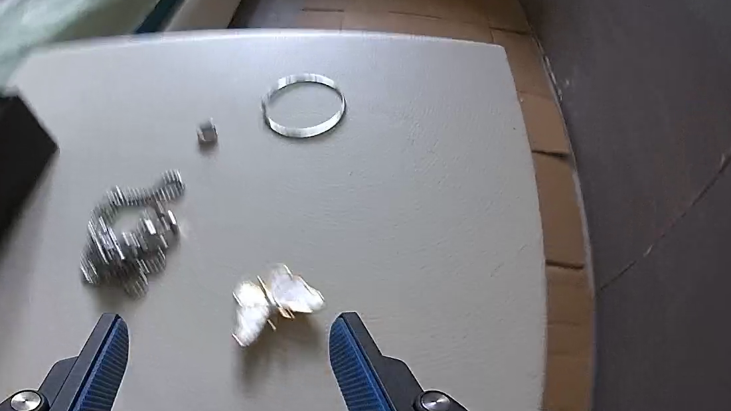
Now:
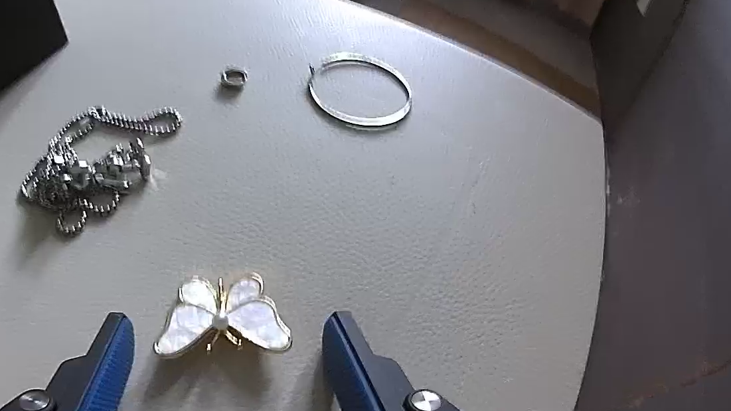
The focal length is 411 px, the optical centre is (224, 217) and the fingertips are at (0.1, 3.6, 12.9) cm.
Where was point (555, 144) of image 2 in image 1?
[468, 84]
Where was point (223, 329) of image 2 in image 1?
[276, 312]
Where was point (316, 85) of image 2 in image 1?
[270, 115]
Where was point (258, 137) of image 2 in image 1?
[245, 173]
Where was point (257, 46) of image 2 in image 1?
[212, 98]
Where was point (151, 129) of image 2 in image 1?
[163, 195]
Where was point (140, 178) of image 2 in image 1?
[173, 233]
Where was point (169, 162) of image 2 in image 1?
[188, 215]
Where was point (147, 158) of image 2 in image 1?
[172, 215]
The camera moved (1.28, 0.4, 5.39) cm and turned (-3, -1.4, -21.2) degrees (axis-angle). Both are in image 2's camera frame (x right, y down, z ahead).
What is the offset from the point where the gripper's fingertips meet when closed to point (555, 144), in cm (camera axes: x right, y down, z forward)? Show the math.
Same point in image 1: (468, 84)
Lens distortion: too large to triangulate
Depth ≈ 15.8 cm
Right of the camera ≈ 17.1 cm
Down from the camera ≈ -3.8 cm
Offset = (right, down, depth) - fingertips = (17.1, -3.8, 15.8) - (0.1, 3.6, 12.9) = (17.0, -7.4, 2.9) cm
If I closed now, would that point be between the fingertips? no
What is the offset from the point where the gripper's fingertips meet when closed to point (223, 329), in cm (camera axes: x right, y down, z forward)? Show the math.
Same point in image 1: (276, 312)
Lens distortion: small
With the camera's turn undone = (276, 312) rotated by (3, 1.4, 21.2) degrees = (252, 304)
Parallax in x = 252 - 223 = 29 px
Pixels from centre = 252 - 224 = 28 px
Depth = (focal length · move right - pixels from centre · move ahead) / parallax = (411 · 1.28 - 28 · 5.39) / 29 = (526.08 - 150.92) / 29 = 375.16 / 29 = 12.9 cm
Right of the camera = (x - centre x) · depth / focal length = (223 - 224) · 12.9 / 411 = 0.0 cm
Down from the camera = (y - centre y) · depth / focal length = (329 - 217) · 12.9 / 411 = 3.5 cm
Offset = (right, down, depth) - fingertips = (0.0, 3.5, 12.9) - (0.1, 3.6, 12.9) = (-0.1, -0.1, 0.0) cm
If I closed now, would that point be between the fingertips? yes
